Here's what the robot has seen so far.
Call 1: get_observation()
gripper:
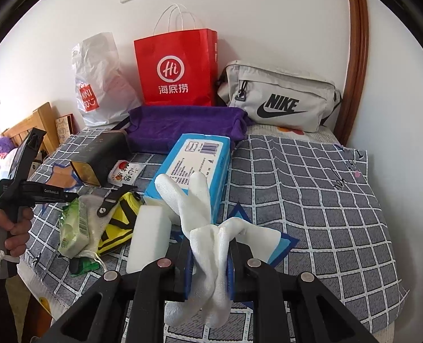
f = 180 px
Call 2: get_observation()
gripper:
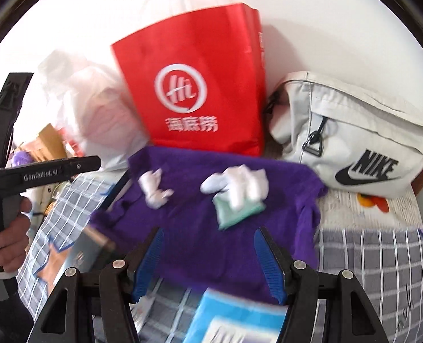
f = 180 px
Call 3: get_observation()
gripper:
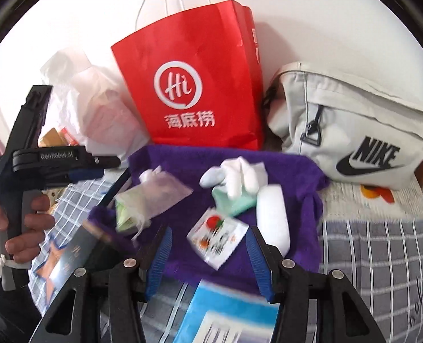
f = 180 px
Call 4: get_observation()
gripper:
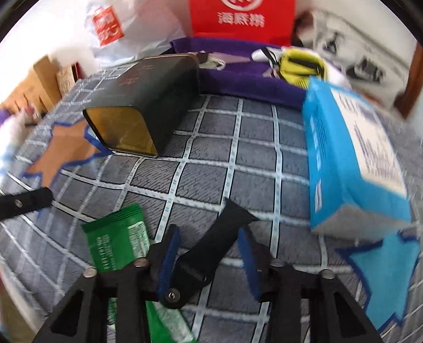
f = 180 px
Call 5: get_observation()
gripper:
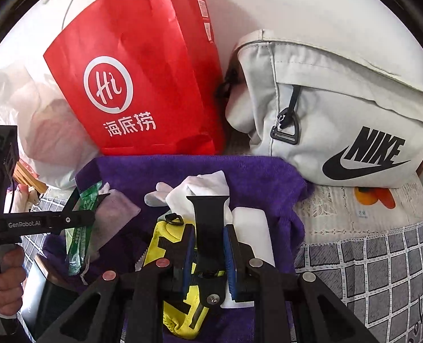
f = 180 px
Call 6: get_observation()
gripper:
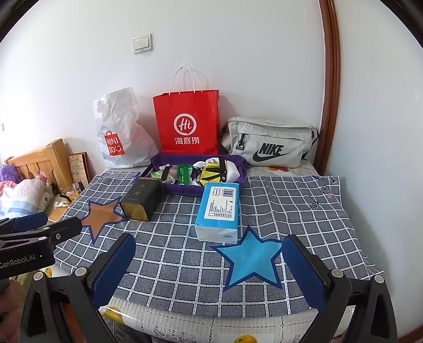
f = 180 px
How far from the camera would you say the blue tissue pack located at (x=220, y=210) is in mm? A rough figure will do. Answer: Roughly 379 millimeters from the viewpoint.
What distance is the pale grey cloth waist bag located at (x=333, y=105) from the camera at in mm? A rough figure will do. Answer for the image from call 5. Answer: About 132 millimeters from the camera.
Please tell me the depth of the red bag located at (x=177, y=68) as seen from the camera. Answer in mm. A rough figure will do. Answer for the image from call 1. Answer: About 436 millimeters.
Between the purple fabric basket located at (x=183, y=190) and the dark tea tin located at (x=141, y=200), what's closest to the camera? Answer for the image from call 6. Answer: The dark tea tin, it seems.
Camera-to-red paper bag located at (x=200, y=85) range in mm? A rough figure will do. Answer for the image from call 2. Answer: That's 232 millimeters.
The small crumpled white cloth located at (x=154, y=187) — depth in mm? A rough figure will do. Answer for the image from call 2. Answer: Approximately 298 millimeters.
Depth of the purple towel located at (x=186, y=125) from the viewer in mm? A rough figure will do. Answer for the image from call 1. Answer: Maybe 461 millimeters.
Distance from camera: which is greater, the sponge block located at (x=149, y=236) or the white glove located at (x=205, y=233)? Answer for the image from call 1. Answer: The sponge block is the farther one.
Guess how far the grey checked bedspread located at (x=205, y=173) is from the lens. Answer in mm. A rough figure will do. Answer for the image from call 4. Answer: About 149 millimeters from the camera.
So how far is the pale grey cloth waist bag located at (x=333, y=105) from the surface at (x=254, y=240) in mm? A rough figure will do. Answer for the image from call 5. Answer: Best guess: 147 millimeters.
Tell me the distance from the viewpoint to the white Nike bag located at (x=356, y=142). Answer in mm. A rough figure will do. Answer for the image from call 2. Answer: It's about 185 millimeters away.
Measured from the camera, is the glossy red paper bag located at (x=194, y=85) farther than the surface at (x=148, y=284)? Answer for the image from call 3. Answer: yes
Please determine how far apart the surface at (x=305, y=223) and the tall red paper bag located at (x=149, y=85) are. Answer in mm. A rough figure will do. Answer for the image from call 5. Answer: They're about 232 millimeters apart.
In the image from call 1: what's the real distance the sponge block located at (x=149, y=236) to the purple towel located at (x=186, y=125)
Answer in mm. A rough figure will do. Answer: It's about 351 millimeters.
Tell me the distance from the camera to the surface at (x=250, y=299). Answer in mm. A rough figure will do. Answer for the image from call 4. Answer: Its depth is about 91 millimeters.
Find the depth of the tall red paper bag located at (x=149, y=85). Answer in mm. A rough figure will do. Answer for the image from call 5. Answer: I'd estimate 169 millimeters.
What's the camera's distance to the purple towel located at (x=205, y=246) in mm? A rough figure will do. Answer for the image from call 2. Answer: Looks like 223 millimeters.
